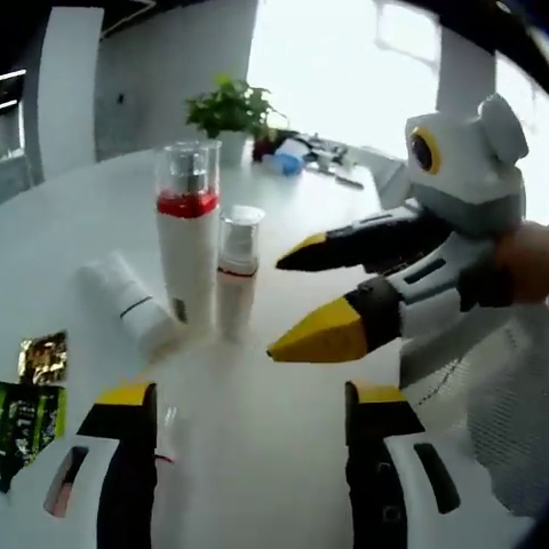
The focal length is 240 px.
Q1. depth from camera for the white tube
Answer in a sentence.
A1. It's 8.3 inches away.

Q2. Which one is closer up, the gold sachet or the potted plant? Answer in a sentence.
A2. I'd say the gold sachet.

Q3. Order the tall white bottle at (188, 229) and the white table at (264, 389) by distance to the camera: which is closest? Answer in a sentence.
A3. The tall white bottle sits closer.

